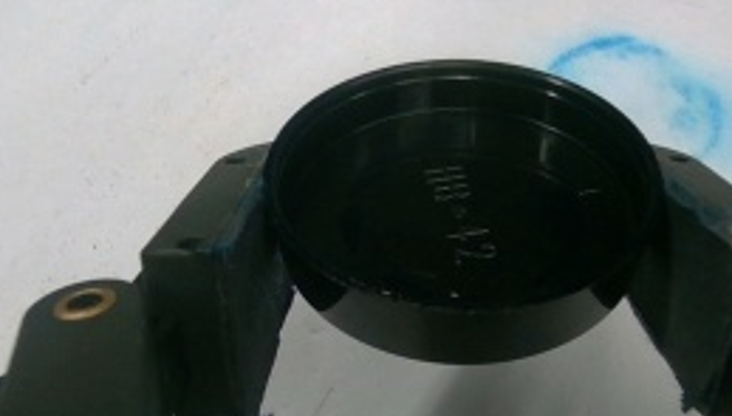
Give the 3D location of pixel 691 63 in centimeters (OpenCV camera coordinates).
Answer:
(8.7, -3.8, 15.7)

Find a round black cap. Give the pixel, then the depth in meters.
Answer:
[459, 210], 0.090 meters

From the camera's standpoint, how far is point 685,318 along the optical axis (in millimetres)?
74

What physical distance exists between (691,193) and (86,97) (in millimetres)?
187

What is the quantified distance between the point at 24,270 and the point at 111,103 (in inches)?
2.28

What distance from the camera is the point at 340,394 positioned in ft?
0.445

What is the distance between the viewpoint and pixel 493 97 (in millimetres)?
93

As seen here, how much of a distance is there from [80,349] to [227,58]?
0.491ft

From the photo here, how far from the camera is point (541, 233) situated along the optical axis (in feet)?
0.279

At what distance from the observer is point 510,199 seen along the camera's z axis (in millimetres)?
90

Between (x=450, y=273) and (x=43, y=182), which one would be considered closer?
(x=450, y=273)

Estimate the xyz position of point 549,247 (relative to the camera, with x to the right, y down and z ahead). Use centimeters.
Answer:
(2.6, 0.5, 8.3)

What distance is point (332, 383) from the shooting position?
137 millimetres

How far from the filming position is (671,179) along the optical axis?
80 millimetres

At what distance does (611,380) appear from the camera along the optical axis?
123 mm

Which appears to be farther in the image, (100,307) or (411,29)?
(411,29)

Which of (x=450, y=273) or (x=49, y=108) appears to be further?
(x=49, y=108)
